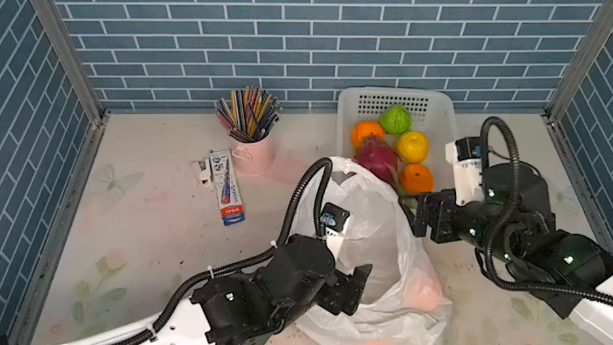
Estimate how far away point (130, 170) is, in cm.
111.3
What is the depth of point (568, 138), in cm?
124.0
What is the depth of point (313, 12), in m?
1.049
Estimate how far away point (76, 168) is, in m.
1.180
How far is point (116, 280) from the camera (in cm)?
94.6
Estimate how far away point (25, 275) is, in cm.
97.0
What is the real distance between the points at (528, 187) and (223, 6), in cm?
75.4
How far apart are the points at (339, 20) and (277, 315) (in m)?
0.696
